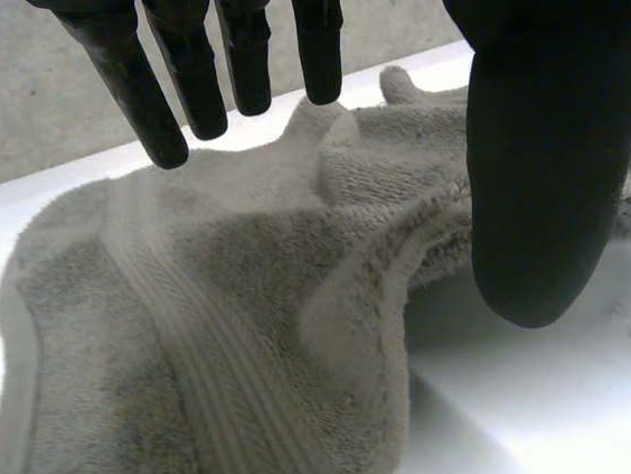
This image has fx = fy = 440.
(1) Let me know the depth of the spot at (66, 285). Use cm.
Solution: 23.8
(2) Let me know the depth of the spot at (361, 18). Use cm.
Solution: 79.6
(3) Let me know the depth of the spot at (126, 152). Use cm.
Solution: 64.4
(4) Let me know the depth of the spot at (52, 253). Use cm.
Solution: 25.3
